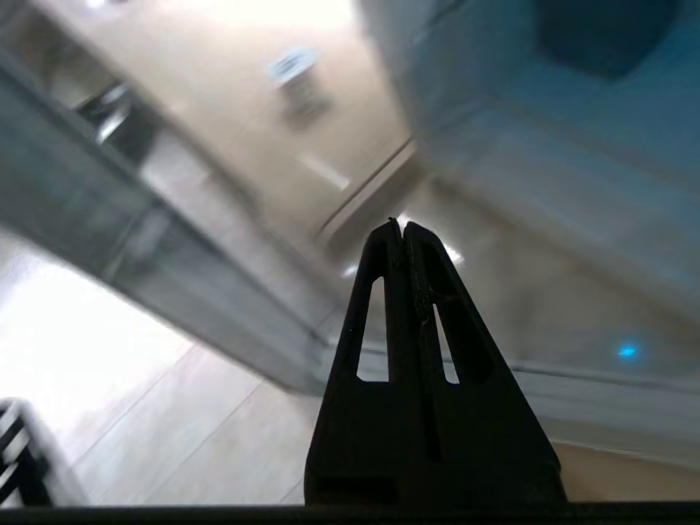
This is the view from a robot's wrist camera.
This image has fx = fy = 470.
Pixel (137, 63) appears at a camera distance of 97.5 centimeters.
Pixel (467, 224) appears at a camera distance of 45.0 centimeters.
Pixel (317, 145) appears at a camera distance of 60.5 centimeters.
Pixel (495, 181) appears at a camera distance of 40.1 centimeters.
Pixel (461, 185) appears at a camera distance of 44.3 centimeters.
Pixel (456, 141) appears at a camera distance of 43.9 centimeters.
